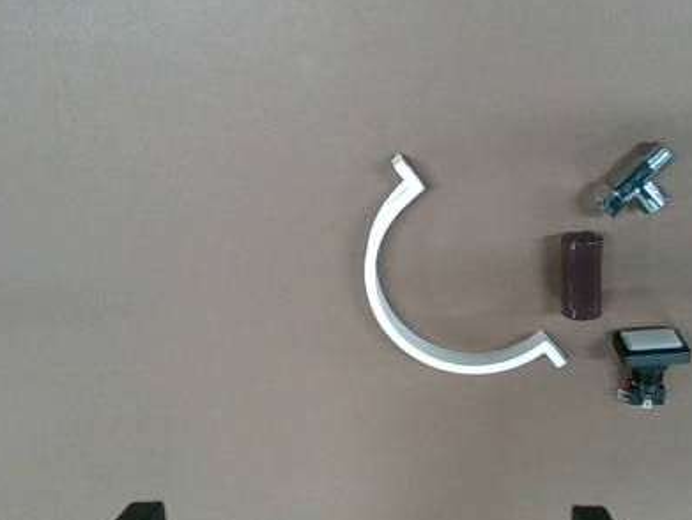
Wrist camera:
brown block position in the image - (581,273)
